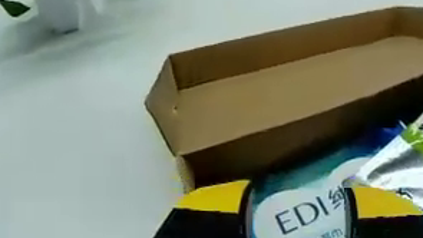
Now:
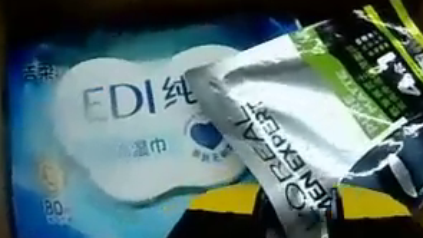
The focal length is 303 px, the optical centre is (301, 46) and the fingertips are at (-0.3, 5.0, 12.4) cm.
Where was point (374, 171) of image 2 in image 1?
out of view
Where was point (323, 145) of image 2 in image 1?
out of view
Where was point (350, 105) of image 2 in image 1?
out of view
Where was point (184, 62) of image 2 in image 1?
[337, 177]
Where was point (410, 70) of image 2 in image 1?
out of view
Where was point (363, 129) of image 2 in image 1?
out of view
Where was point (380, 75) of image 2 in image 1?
out of view
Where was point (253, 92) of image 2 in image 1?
[388, 181]
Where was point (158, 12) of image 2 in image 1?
[306, 150]
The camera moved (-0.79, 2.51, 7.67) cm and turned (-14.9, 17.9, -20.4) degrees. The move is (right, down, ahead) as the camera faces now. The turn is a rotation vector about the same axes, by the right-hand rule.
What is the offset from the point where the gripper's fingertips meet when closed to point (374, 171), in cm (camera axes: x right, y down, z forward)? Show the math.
Same point in image 1: out of view, so can't triangulate
Estimated depth ≈ 13.0 cm
Right of the camera ≈ 3.4 cm
Down from the camera ≈ 5.8 cm
From the fingertips = (right, down, depth) - fingertips = (3.4, 5.8, 13.0) - (-0.3, 5.0, 12.4) = (3.7, 0.8, 0.6) cm
Between the fingers? maybe
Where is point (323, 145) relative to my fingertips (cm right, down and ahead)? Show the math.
Same point in image 1: out of view, so can't triangulate
Estimated depth ≈ 13.3 cm
Right of the camera ≈ 1.0 cm
Down from the camera ≈ 4.5 cm
From the fingertips = (right, down, depth) - fingertips = (1.0, 4.5, 13.3) - (-0.3, 5.0, 12.4) = (1.3, -0.5, 0.9) cm
Between the fingers? maybe
